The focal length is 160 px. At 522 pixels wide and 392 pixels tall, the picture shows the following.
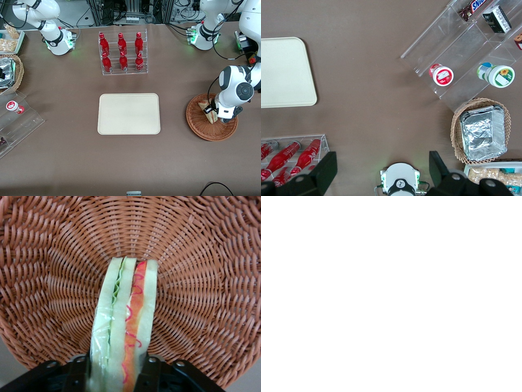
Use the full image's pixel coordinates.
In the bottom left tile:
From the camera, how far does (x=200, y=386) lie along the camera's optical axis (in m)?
0.089

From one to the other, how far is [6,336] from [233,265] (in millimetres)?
258

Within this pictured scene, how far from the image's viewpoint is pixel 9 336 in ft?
0.550

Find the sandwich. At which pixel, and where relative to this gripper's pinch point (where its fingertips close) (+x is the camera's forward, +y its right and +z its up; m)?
(126, 314), offset (-0.038, 0.008, 0.038)

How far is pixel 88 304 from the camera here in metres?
0.198

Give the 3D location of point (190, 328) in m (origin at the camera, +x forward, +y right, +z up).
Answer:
(0.201, 0.075, -0.041)

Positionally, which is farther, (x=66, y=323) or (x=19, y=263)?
(x=66, y=323)

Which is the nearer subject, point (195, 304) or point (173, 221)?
point (173, 221)

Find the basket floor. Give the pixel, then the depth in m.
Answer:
[203,277], 0.183 m

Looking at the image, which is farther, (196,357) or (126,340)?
(196,357)

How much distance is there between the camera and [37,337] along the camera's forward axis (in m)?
0.191

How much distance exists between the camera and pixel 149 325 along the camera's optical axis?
0.412ft

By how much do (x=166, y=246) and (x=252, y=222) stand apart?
7.9 cm

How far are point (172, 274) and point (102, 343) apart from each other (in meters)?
0.116

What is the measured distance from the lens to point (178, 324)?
20.2 centimetres

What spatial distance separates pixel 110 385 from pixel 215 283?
15.6 cm

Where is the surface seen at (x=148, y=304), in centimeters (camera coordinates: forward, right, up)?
(13.1, 1.4, -0.7)

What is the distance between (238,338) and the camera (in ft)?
0.568

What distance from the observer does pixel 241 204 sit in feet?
0.453
